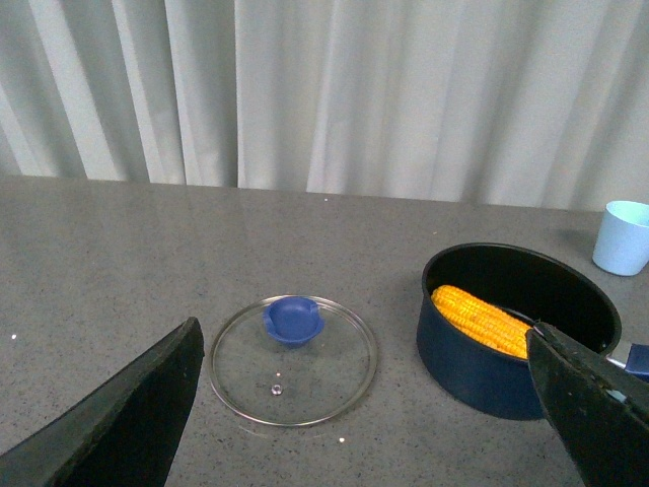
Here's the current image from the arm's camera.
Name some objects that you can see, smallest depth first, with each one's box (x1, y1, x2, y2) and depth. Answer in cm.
1. yellow corn cob: [431, 285, 530, 359], 38.1 cm
2. pot lid: [209, 296, 378, 426], 38.3 cm
3. dark blue pot: [417, 244, 622, 420], 43.3 cm
4. light blue cup: [593, 201, 649, 276], 52.2 cm
5. white curtain: [0, 0, 649, 210], 61.8 cm

